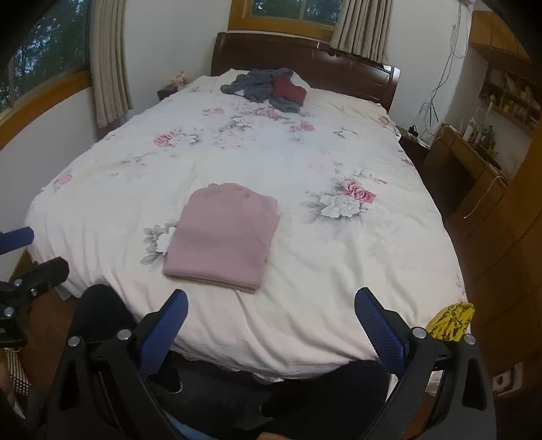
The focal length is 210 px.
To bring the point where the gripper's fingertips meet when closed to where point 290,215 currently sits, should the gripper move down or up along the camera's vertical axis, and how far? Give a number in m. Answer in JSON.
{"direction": "up", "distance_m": 0.080}

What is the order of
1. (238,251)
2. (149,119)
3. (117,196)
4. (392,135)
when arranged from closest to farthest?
(238,251)
(117,196)
(149,119)
(392,135)

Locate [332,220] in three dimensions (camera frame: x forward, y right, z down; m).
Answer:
(0.577, 0.175, -0.029)

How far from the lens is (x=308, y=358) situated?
0.357m

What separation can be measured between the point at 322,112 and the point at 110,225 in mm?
1364

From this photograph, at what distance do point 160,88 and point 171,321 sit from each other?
2.289m

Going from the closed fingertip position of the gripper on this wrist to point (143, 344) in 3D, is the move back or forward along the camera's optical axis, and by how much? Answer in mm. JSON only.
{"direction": "back", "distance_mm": 65}

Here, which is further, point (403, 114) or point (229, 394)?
point (403, 114)

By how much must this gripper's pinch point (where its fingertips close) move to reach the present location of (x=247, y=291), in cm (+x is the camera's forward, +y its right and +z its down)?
(29.3, -5.0, 9.1)

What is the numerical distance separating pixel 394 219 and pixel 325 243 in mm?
294

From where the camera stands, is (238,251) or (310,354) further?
(238,251)

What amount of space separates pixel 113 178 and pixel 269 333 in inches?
27.80

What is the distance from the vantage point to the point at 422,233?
0.585m

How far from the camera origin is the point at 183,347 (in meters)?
0.375

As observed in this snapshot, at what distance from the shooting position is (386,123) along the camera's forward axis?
1332 millimetres

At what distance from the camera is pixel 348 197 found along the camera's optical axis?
0.656 m

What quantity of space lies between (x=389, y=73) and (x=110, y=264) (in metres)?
2.358

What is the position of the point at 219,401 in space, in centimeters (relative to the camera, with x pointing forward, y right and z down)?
(59.4, -20.1, 66.5)

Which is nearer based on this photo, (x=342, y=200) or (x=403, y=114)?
(x=342, y=200)

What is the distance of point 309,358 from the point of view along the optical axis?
357 mm

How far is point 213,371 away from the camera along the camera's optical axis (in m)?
0.671

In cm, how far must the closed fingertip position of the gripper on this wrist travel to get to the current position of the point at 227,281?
30.5

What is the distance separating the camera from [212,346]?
1.197ft

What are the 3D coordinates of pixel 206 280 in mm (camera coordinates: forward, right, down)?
(421, -137, 105)

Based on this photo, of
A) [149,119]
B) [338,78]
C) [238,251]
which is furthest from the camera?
[338,78]

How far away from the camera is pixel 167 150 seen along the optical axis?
73.0 cm

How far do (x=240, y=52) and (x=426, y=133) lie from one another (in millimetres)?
2108
